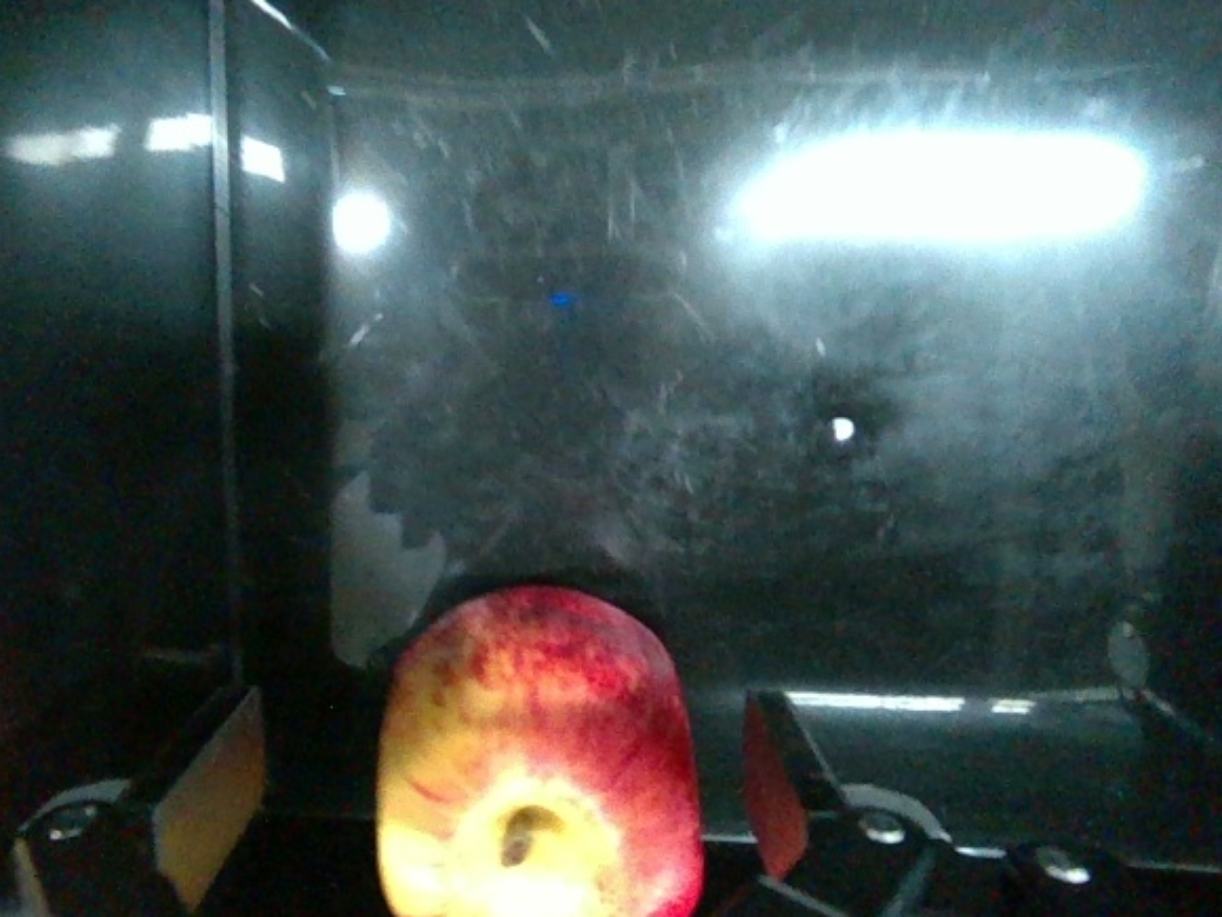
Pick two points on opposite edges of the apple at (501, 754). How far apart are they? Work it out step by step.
True size ~ 6.0 cm
Edge pixels: (380, 754), (692, 754)
Apparent size = 692 - 380 = 312 px
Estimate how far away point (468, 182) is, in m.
0.189
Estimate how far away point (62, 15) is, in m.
0.136
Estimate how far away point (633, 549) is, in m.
0.203
